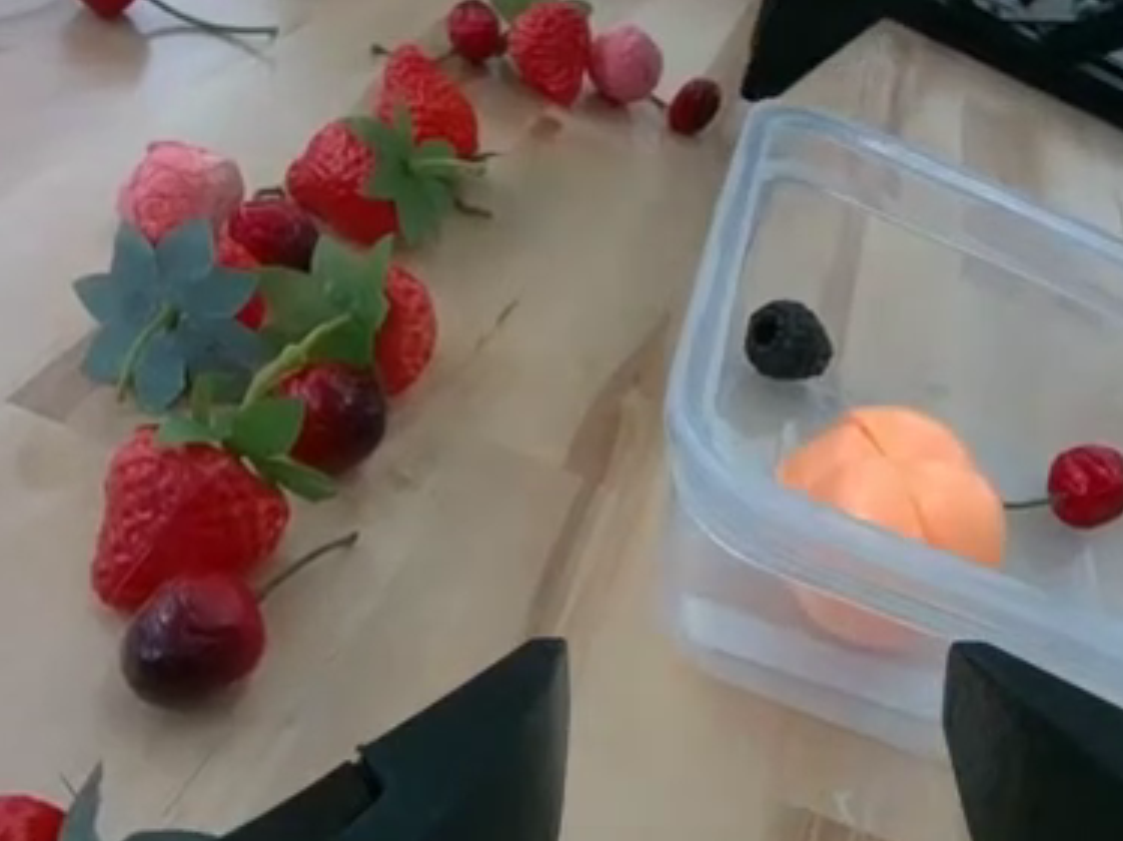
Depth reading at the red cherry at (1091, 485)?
11.3in
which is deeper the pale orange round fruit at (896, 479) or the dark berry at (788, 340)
the dark berry
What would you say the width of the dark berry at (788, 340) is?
1.0in
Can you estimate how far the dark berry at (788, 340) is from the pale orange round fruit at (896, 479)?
3.4in
